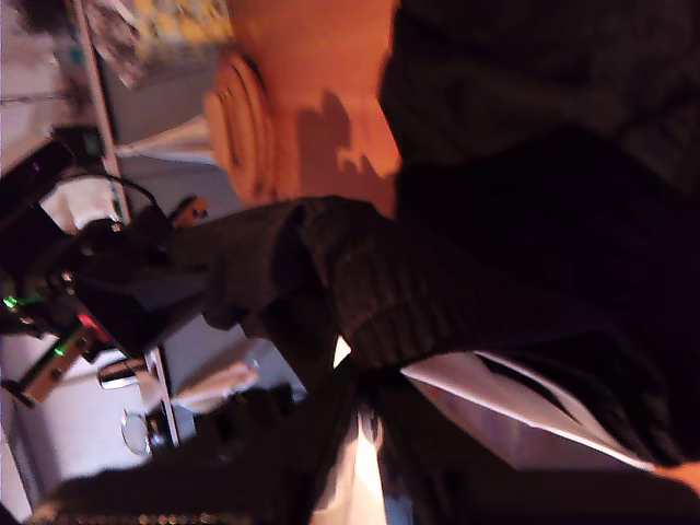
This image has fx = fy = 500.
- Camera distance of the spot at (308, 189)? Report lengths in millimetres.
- The spot at (308, 189) sits about 610 mm away.
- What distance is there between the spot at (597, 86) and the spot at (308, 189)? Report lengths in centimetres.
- Best guess: 41.6 cm.
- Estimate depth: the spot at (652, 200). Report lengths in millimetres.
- About 224 mm from the camera.
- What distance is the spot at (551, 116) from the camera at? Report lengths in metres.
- I'd say 0.251 m.
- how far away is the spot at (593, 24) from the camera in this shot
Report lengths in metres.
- Its depth is about 0.227 m.
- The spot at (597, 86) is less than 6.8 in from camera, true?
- no
